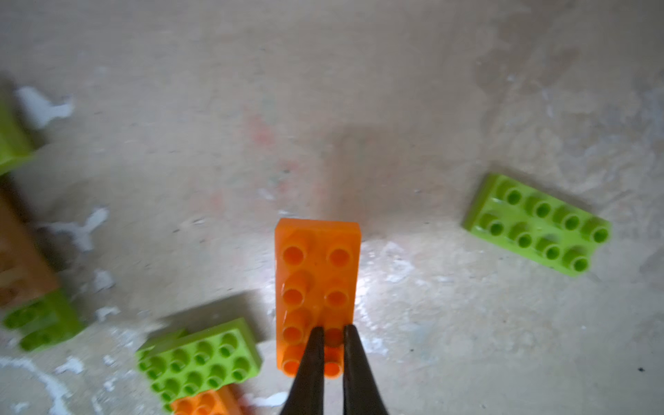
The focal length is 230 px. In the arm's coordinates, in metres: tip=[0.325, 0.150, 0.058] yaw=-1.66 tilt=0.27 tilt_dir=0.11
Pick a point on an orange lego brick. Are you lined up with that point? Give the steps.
Orange lego brick: at (316, 273)
Spot straight below the gripper: (336, 278)
Gap right in the picture ≈ -0.005 m
Gap up in the picture ≈ 0.028 m
Picture right, in the arm's axes = (cos(yaw), sin(yaw)) = (cos(-1.66), sin(-1.66)) = (-0.089, -0.996)
Picture up, in the arm's axes = (-sin(yaw), cos(yaw)) = (0.996, -0.089)
Move = gap right * picture right + gap up * picture up = -0.005 * (-0.089, -0.996) + 0.028 * (0.996, -0.089) = (0.028, 0.002) m
New position = tip + move = (0.325, 0.150) + (0.028, 0.002) = (0.353, 0.152) m
Distance to move = sqrt(0.028^2 + 0.002^2) = 0.028 m
Lined up (within 0.02 m)? 0.028 >= 0.02, so no
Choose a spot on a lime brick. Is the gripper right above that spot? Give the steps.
Lime brick: at (539, 224)
Spot straight below the gripper: (336, 278)
Gap right in the picture ≈ 0.105 m
Gap up in the picture ≈ 0.036 m
Picture right, in the arm's axes = (cos(yaw), sin(yaw)) = (cos(-1.66), sin(-1.66)) = (-0.089, -0.996)
Picture up, in the arm's axes = (-sin(yaw), cos(yaw)) = (0.996, -0.089)
Move = gap right * picture right + gap up * picture up = 0.105 * (-0.089, -0.996) + 0.036 * (0.996, -0.089) = (0.027, -0.108) m
New position = tip + move = (0.325, 0.150) + (0.027, -0.108) = (0.352, 0.042) m
Distance to move = sqrt(0.027^2 + (-0.108)^2) = 0.111 m
Lined up (within 0.02 m)? 0.111 >= 0.02, so no
